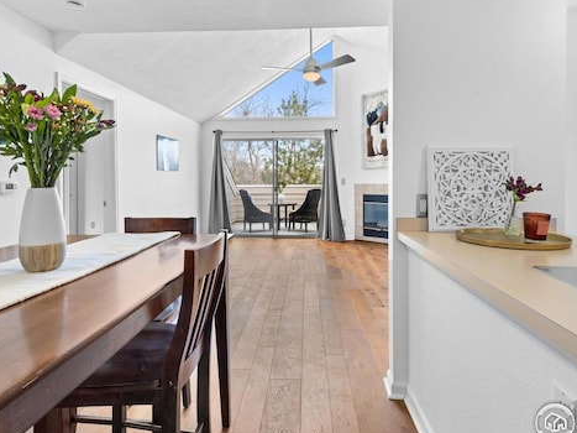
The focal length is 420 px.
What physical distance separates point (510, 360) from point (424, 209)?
1.17 metres

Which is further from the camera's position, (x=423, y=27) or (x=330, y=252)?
(x=330, y=252)

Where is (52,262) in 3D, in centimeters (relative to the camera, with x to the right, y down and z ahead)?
(-78, 15, 139)

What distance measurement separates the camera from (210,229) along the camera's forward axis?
804cm

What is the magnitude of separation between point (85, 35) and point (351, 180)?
5148 mm

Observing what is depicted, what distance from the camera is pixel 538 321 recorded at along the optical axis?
81 centimetres

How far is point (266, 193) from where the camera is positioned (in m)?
8.13

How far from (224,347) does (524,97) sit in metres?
1.87

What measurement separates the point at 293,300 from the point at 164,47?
120 inches

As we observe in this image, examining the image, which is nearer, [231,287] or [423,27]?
[423,27]

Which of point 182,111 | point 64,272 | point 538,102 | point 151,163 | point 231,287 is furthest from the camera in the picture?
point 182,111

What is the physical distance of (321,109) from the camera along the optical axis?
25.9ft

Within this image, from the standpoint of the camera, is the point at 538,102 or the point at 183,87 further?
the point at 183,87

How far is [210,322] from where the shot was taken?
1.54 metres

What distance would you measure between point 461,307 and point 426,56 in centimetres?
131

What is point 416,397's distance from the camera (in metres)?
1.92

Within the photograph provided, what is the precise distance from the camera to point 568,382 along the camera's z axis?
2.60ft

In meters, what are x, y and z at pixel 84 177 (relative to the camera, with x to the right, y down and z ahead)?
(-2.18, -0.42, 4.48)

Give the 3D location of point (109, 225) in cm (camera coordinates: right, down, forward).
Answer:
(-191, 9, 449)

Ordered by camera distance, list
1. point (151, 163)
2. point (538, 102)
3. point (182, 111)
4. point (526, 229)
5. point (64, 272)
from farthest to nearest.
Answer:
point (182, 111), point (151, 163), point (538, 102), point (526, 229), point (64, 272)

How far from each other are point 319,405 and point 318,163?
6.21m

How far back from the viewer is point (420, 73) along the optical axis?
206 centimetres

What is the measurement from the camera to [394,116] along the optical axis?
6.87 ft
